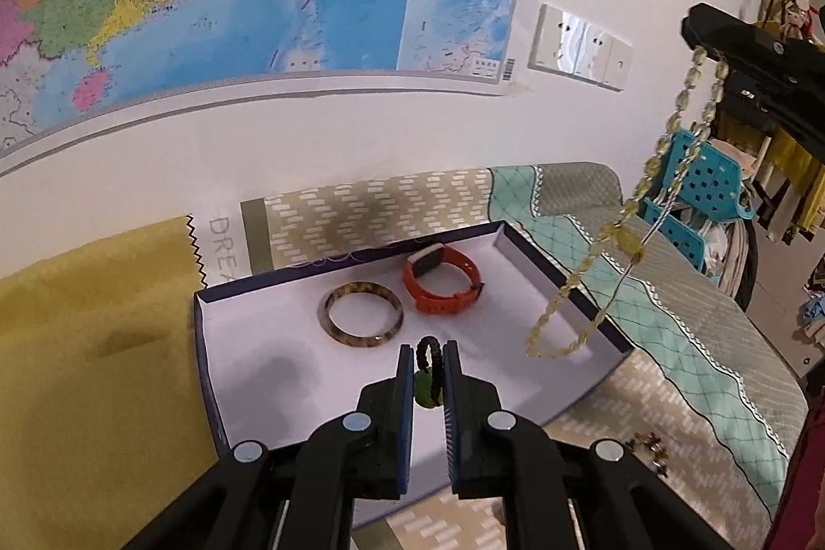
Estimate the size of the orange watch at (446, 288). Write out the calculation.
Actual size ≈ 6.3 cm
Opposite edges: (426, 247), (458, 312)
Size in the image = √((458 − 426)² + (312 − 247)²) = 72 px
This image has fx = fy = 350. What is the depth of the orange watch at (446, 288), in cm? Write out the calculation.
Distance = focal length × actual size / size in the image = 350 × 6.3 / 72 = 30.6 cm
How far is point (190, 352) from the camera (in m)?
0.21
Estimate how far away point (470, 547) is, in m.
0.15
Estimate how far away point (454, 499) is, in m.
0.18
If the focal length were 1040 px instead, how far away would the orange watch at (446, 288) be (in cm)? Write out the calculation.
Distance = focal length × actual size / size in the image = 1040 × 6.3 / 72 = 91.0 cm
